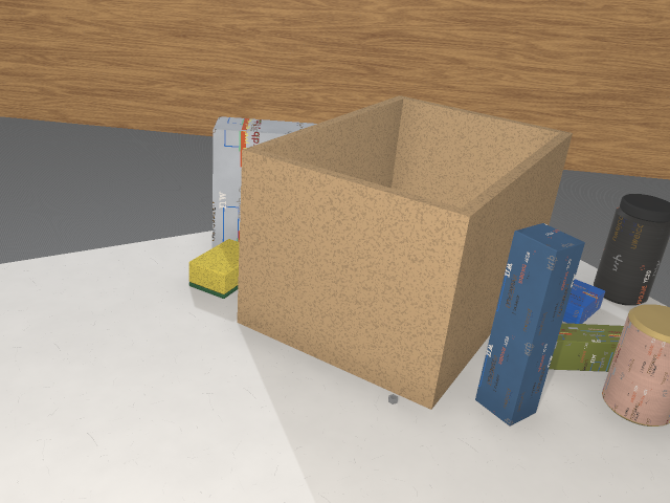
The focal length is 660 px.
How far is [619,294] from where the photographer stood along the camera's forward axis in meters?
0.93

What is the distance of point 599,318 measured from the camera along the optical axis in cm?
89.5

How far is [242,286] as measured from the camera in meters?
0.78

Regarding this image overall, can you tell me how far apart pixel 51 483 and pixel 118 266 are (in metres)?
0.39

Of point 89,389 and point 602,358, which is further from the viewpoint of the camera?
point 602,358

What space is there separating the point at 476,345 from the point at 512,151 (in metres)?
0.30

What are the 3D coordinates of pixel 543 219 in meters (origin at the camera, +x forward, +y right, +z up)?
(0.904, 0.284, 0.044)

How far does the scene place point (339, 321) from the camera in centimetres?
71.5

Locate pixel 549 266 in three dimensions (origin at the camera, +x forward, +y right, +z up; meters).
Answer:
(0.599, 0.193, -0.014)

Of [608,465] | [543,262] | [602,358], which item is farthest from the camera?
[602,358]

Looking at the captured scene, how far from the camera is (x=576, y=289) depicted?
2.955 feet

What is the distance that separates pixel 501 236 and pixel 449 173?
285 mm

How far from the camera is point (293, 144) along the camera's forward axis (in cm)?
76.5

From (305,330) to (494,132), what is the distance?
1.342ft

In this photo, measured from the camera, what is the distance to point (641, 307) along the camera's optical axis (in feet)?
2.30

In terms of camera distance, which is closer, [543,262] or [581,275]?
[543,262]

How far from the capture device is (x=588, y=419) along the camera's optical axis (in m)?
0.70
